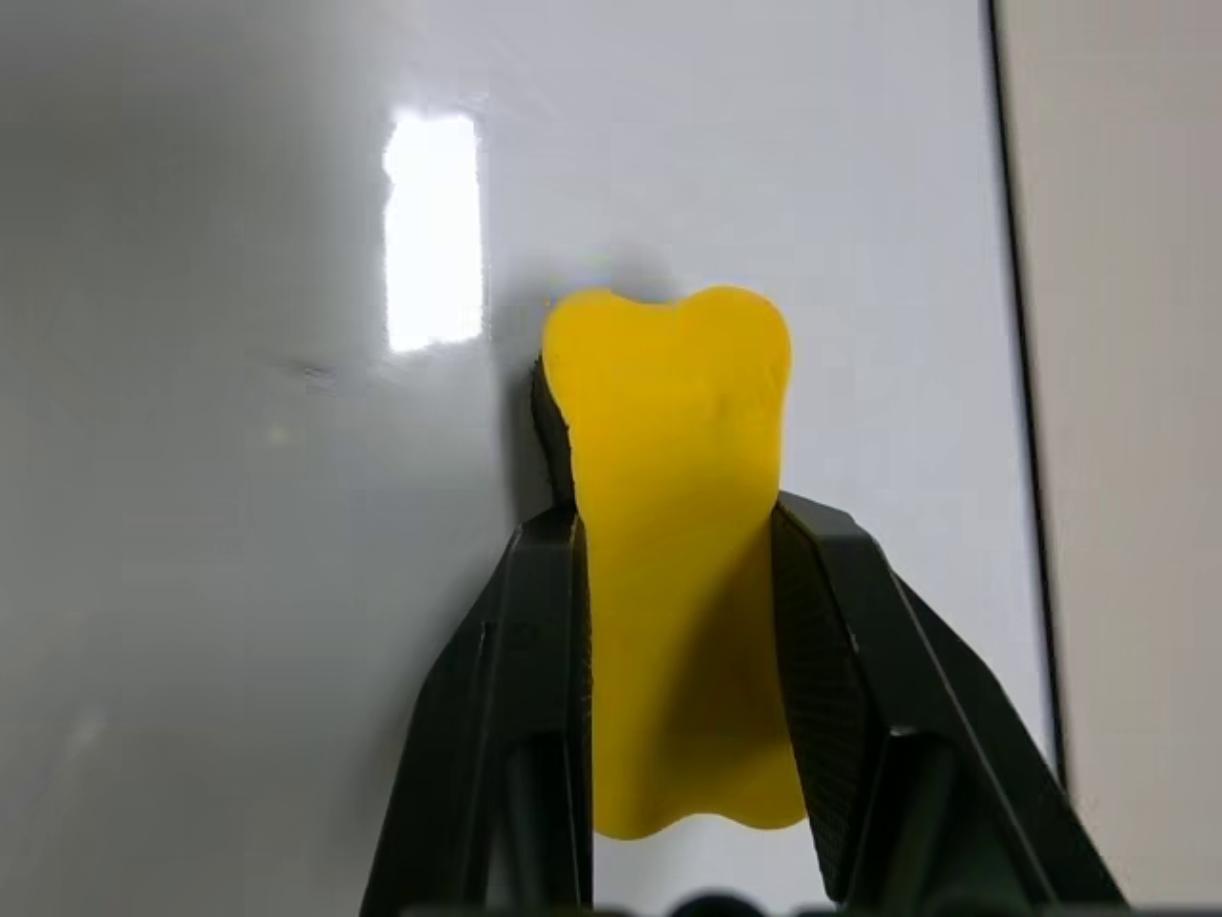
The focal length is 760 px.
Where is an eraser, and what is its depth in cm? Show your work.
Position in the image: (669, 459)
Edge pixels: (664, 302), (679, 817)
Span in the image = √((679 - 664)² + (817 - 302)²) = 515 px
True span ≈ 6.3 cm
Depth = focal length × true span / span in the image = 760 × 6.3 / 515 = 9.3 cm
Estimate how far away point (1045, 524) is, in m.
0.157
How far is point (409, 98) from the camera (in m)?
0.109
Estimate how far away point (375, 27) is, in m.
0.108
